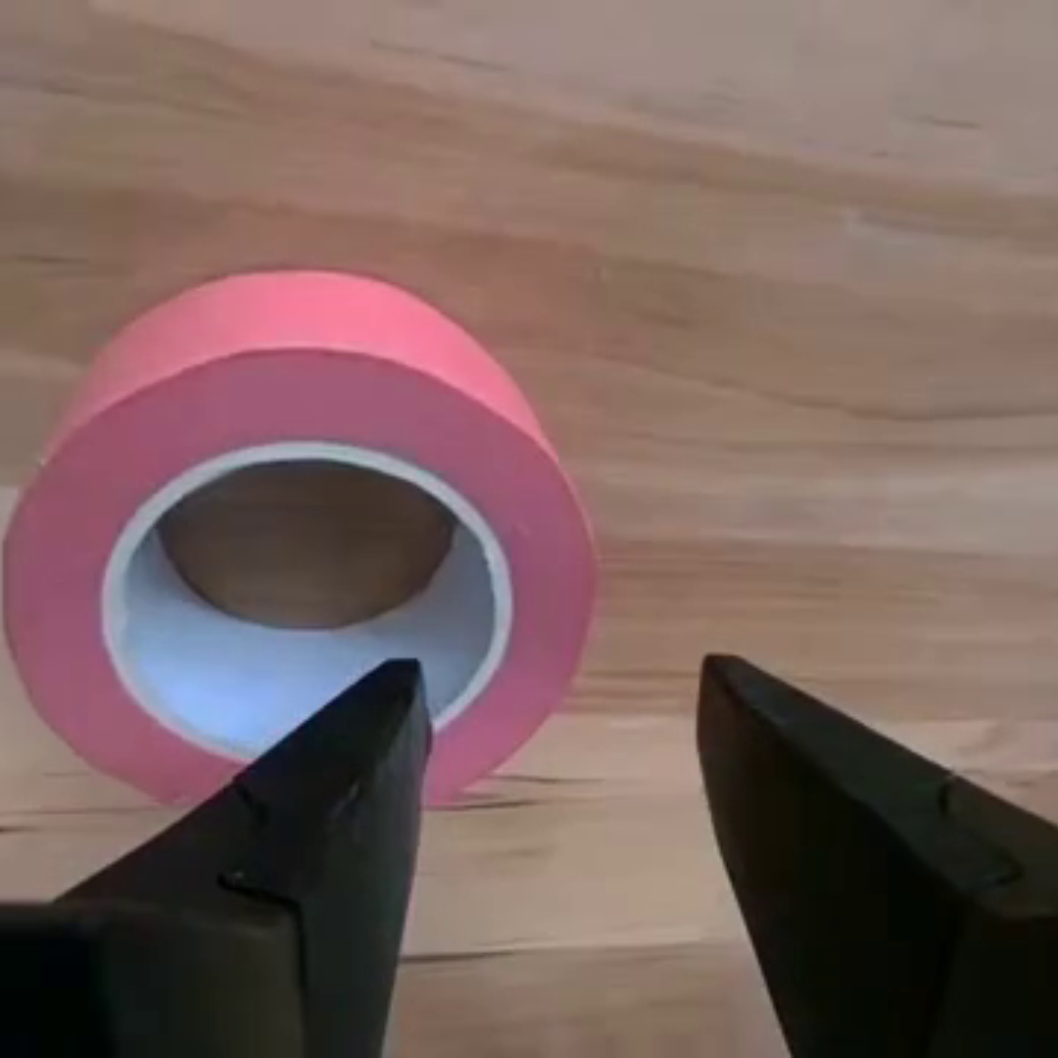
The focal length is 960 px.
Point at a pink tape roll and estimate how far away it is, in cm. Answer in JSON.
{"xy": [295, 524], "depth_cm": 12.4}
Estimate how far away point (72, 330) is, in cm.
10.7
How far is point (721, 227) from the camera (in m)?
0.12
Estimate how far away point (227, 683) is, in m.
0.12
